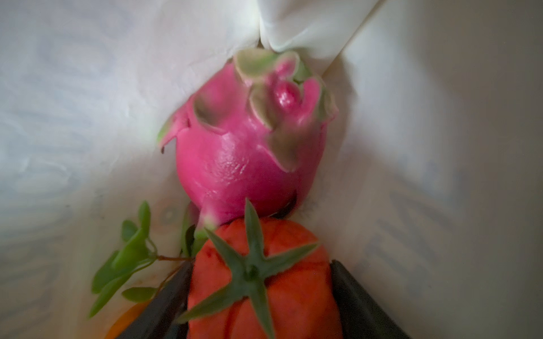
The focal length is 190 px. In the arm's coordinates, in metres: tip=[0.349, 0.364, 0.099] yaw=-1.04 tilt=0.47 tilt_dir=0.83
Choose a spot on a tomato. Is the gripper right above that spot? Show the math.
Tomato: at (265, 288)
Spot straight below the gripper: (260, 272)
Offset right in the image ≈ 0.006 m
Offset up in the image ≈ 0.013 m, ignoring height (the point only appears below the landing spot because of the viewpoint)
Image right, in the arm's axes = (cos(yaw), sin(yaw)) = (cos(-1.04), sin(-1.04)) = (0.506, -0.862)
Image up, in the arm's axes = (-sin(yaw), cos(yaw)) = (0.862, 0.506)
Move = offset right × image right + offset up × image up = 0.006 × (0.506, -0.862) + 0.013 × (0.862, 0.506) = (0.014, 0.001) m
Goal = tip + move = (0.349, 0.364) + (0.014, 0.001) = (0.363, 0.365) m
Length of the move = √(0.014² + 0.001²) = 0.014 m
Lined up (within 0.02 m)? 0.014 < 0.02, so yes
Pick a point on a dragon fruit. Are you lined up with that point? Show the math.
Dragon fruit: at (249, 152)
Spot straight below the gripper: (260, 272)
Offset right in the image ≈ -0.002 m
Offset up in the image ≈ 0.056 m
Image right, in the arm's axes = (cos(yaw), sin(yaw)) = (cos(-1.04), sin(-1.04)) = (0.506, -0.862)
Image up, in the arm's axes = (-sin(yaw), cos(yaw)) = (0.862, 0.506)
Move = offset right × image right + offset up × image up = -0.002 × (0.506, -0.862) + 0.056 × (0.862, 0.506) = (0.047, 0.030) m
Goal = tip + move = (0.349, 0.364) + (0.047, 0.030) = (0.396, 0.394) m
Length of the move = √(0.047² + 0.030²) = 0.056 m
Lined up (within 0.02 m)? 0.056 ≥ 0.02, so no
